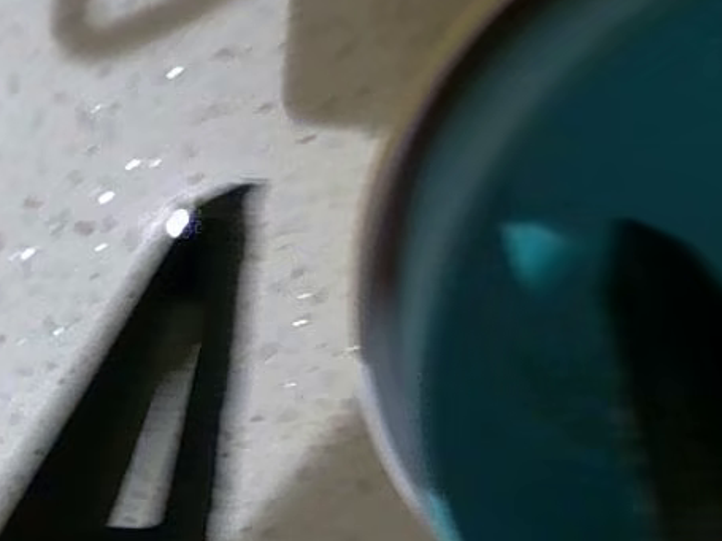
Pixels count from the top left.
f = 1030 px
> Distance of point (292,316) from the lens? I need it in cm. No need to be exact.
About 21 cm.
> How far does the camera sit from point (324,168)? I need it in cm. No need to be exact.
About 20 cm.
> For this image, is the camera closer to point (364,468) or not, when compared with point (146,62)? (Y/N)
N.
